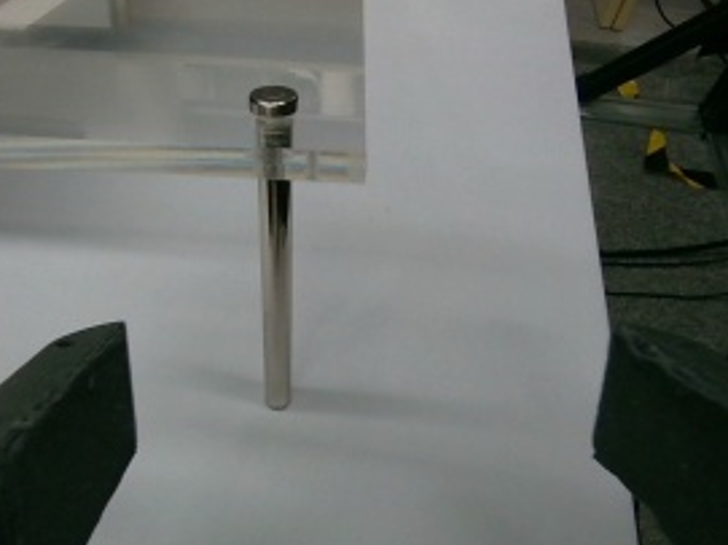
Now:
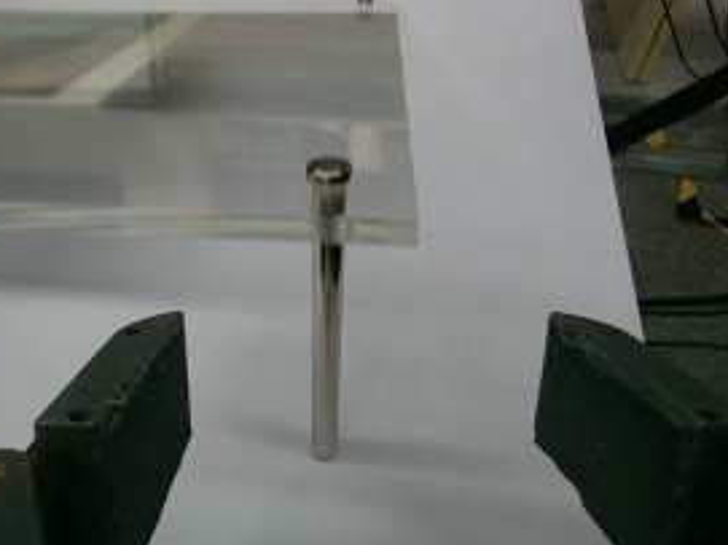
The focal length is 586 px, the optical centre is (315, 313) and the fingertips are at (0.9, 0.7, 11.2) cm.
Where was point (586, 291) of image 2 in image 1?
[551, 240]
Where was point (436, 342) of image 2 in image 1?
[396, 288]
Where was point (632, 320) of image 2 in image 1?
[595, 272]
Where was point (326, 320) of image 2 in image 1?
[275, 266]
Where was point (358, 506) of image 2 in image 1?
[316, 460]
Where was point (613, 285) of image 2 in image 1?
[577, 236]
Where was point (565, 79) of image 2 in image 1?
[537, 19]
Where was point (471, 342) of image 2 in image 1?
[432, 289]
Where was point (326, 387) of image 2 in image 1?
[277, 335]
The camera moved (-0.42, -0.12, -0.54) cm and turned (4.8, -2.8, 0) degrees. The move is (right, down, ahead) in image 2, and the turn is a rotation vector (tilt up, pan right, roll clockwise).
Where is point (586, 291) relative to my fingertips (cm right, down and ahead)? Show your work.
Same point in image 1: (551, 240)
Lens distortion: small
With the camera's turn undone = (551, 240) rotated by (-4.8, 2.8, 0) degrees = (583, 288)
Parallax in x = 583 − 586 = -3 px, too small to triangulate
Depth ≈ 17.1 cm
Right of the camera = (x − centre x) × depth ÷ focal length = (586 − 315) × 17.1 ÷ 586 = 7.9 cm
Down from the camera = (y − centre y) × depth ÷ focal length = (291 − 313) × 17.1 ÷ 586 = -0.6 cm
From the fingertips = (right, down, depth) − fingertips = (7.9, -0.6, 17.1) − (0.9, 0.7, 11.2) = (7.0, -1.3, 5.9) cm
Is that point where the fingertips would close? no
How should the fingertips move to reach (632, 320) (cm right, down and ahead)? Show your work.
Same point in image 1: (595, 272)
Lens distortion: small
With the camera's turn undone = (595, 272) rotated by (-4.8, 2.8, 0) degrees = (630, 321)
Parallax in x = 630 − 632 = -2 px, too small to triangulate
Depth ≈ 16.4 cm
Right of the camera = (x − centre x) × depth ÷ focal length = (632 − 315) × 16.4 ÷ 586 = 8.9 cm
Down from the camera = (y − centre y) × depth ÷ focal length = (320 − 313) × 16.4 ÷ 586 = 0.2 cm
From the fingertips = (right, down, depth) − fingertips = (8.9, 0.2, 16.4) − (0.9, 0.7, 11.2) = (8.0, -0.5, 5.2) cm
Is that point where the fingertips would close? no
